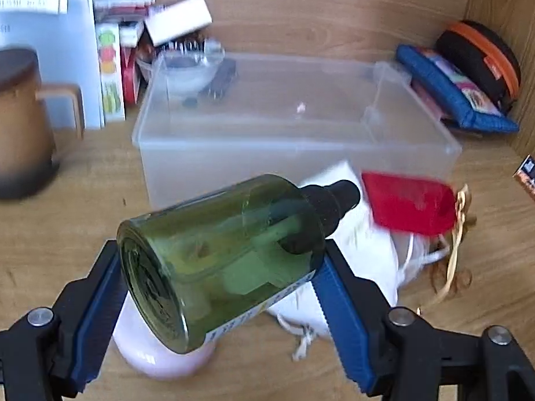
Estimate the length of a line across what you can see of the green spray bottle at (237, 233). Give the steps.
Real span ~ 3.5 cm
Edges: (213, 192), (276, 301)
Span in the image = sqrt((276 - 213)**2 + (301 - 192)**2) = 126 px
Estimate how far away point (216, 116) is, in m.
0.402
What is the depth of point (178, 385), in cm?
17.3
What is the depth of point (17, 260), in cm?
23.0
